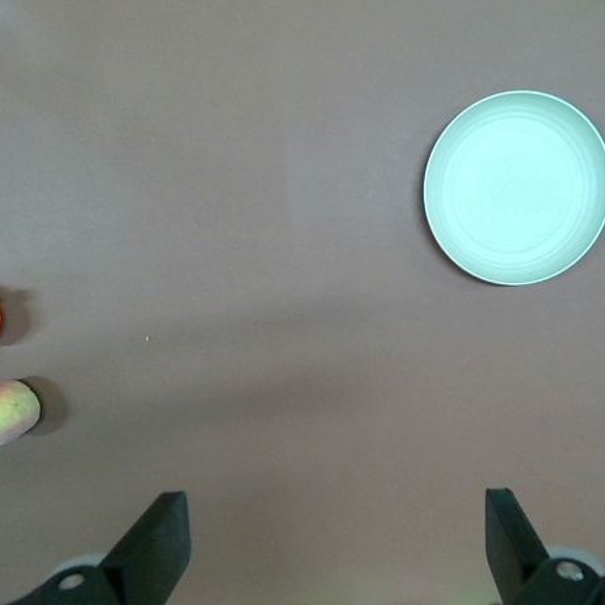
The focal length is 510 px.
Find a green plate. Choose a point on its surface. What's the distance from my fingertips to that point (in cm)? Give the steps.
Where the fingertips would meet: at (337, 498), depth ≈ 16.4 cm
Green plate: at (519, 181), depth ≈ 61.5 cm
Ahead = object depth − fingertip depth = 61.5 − 16.4 = 45.1 cm
Right of the fingertips ≈ 19.2 cm
Down from the fingertips ≈ -22.2 cm
Straight-line distance = √(ahead² + right² + down²) = √(45.1² + 19.2² + (-22.2)²) = 53.8 cm
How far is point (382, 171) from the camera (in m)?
0.619
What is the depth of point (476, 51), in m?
0.595
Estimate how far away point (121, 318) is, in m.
0.650
